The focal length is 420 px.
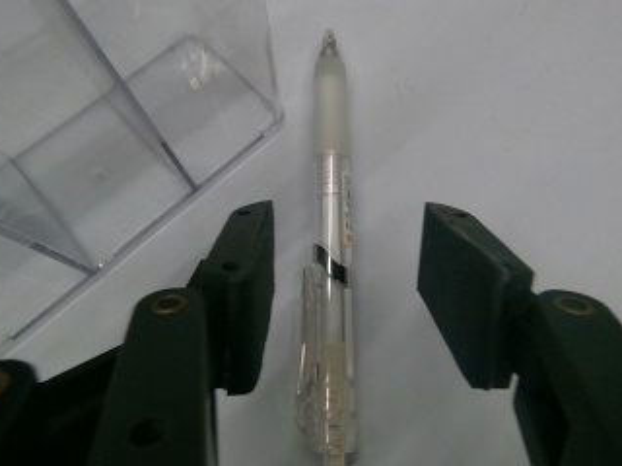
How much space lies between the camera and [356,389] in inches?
4.76

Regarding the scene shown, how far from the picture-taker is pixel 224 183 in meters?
0.145

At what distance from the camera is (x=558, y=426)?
6.0cm

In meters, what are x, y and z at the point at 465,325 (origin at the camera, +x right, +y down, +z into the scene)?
(0.032, 0.019, 0.086)

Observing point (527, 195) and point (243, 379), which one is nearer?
point (243, 379)

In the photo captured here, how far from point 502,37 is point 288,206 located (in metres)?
0.106

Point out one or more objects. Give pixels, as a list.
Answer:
- clear plastic box (84, 146)
- clear pen (333, 253)

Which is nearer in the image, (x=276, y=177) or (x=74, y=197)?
(x=74, y=197)

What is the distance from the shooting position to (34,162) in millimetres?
108

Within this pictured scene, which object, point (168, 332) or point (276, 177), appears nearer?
point (168, 332)

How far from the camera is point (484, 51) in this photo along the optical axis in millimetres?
157

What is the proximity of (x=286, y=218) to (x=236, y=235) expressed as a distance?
0.052 m

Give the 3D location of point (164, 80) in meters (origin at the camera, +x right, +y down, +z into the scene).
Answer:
(-0.040, -0.042, 0.117)

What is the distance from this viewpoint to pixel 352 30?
0.538 feet

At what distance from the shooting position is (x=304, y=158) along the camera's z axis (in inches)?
5.77

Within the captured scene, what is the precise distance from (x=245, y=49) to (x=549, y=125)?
0.107 meters

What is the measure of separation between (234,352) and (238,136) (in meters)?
0.087

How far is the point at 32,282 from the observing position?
0.127 meters
